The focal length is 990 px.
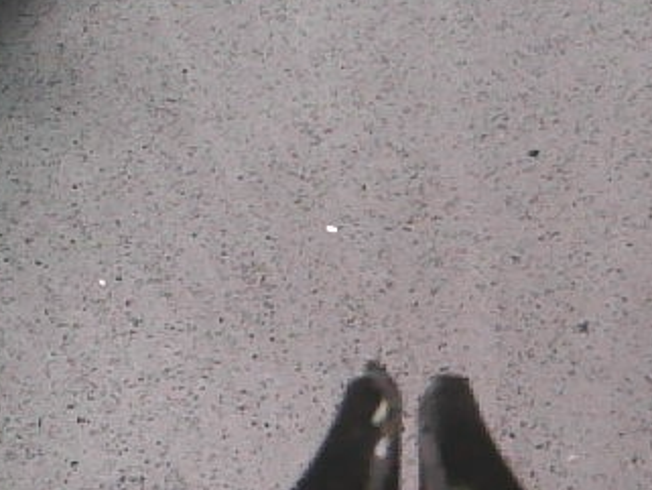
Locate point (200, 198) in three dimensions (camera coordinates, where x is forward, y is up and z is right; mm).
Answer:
(474, 22, -59)

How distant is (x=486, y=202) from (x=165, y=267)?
147 millimetres

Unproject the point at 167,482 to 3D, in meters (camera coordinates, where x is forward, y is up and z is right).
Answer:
(0.400, -0.092, -0.061)

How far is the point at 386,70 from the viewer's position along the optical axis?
1.637 ft

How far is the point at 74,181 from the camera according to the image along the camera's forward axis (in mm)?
492

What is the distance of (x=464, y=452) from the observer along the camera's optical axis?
94 millimetres

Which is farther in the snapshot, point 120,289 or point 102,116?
point 102,116

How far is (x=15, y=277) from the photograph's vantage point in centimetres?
46.6

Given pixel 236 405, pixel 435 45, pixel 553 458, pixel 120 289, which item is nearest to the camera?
pixel 553 458

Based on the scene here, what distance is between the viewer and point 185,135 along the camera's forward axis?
19.58 inches

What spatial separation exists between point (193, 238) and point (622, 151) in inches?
7.89

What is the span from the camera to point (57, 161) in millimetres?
501

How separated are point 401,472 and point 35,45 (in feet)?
1.641

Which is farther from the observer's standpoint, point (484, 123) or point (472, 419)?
point (484, 123)

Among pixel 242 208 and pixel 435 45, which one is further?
pixel 435 45

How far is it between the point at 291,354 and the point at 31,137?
191 millimetres

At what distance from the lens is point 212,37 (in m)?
0.533

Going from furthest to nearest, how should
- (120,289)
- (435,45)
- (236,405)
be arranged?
(435,45), (120,289), (236,405)

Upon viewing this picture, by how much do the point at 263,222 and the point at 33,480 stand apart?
14.2 centimetres

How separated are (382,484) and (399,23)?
17.67 inches

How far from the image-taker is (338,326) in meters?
0.424

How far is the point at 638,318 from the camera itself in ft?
1.313

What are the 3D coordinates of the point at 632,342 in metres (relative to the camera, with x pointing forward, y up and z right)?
(0.395, -0.039, 0.123)
